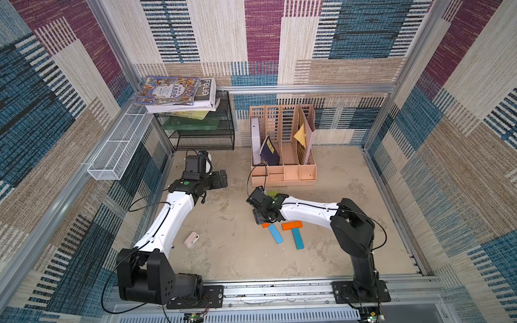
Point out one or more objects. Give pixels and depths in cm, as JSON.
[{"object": "teal building block", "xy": [299, 242], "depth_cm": 87.6}, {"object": "pink folder in organizer", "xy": [307, 112], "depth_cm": 108.6}, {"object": "white binder in organizer", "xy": [255, 121], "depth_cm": 106.5}, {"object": "black wire shelf rack", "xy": [222, 139], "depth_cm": 121.9}, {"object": "pink eraser box", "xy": [189, 242], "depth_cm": 85.5}, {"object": "black and white Folio book", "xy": [206, 99], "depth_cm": 80.8}]
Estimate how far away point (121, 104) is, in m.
0.852
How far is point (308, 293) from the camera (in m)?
0.767
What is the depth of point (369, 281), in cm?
61.8
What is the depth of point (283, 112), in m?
1.078
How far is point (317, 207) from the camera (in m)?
0.561
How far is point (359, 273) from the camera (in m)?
0.614
